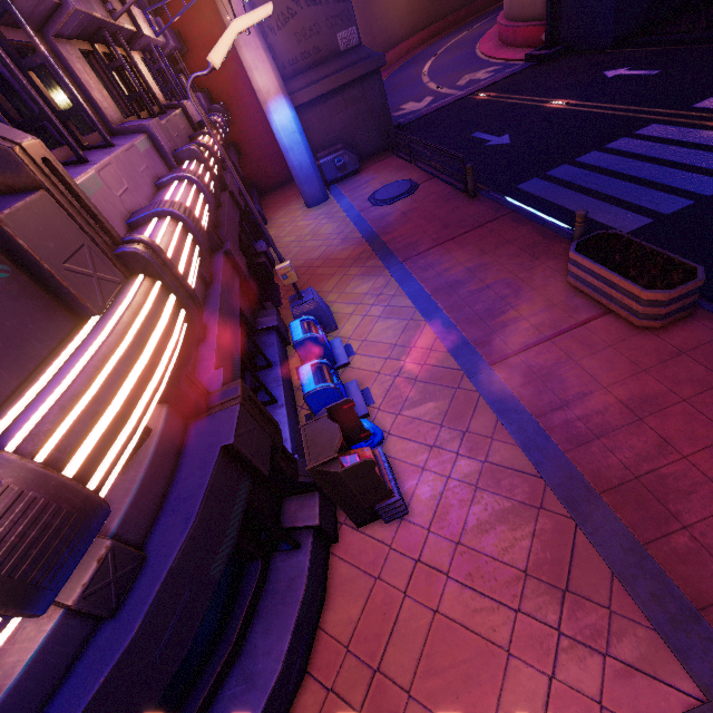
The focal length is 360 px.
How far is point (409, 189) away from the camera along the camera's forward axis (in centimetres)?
1419

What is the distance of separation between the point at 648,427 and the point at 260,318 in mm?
8363

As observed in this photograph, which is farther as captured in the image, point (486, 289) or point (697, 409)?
point (486, 289)

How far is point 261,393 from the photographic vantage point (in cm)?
748

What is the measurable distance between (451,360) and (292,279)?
418 centimetres

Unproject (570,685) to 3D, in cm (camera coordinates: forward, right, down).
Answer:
(376, 226, 347)

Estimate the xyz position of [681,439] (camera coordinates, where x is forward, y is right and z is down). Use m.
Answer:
(5.02, 4.57, 1.17)

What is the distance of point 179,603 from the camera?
2973 millimetres

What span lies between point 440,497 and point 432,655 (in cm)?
193

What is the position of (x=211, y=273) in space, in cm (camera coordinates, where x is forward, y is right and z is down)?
(688, -281, -160)

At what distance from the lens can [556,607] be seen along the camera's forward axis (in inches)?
166

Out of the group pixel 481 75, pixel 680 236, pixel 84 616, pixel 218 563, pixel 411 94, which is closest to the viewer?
pixel 84 616

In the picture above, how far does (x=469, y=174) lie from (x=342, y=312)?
6.40 metres

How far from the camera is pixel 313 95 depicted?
55.2 feet

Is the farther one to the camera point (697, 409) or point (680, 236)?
point (680, 236)

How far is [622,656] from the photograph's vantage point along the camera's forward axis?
378 cm

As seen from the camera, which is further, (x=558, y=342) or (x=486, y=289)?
(x=486, y=289)

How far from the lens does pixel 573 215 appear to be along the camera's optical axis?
388 inches

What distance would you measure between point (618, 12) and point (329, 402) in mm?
25689

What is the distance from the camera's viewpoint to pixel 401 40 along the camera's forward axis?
146 feet

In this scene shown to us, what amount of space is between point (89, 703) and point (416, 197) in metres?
14.7

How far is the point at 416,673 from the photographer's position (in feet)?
13.9

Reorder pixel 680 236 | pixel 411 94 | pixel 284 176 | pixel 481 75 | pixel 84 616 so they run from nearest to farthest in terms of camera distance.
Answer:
pixel 84 616, pixel 680 236, pixel 284 176, pixel 481 75, pixel 411 94
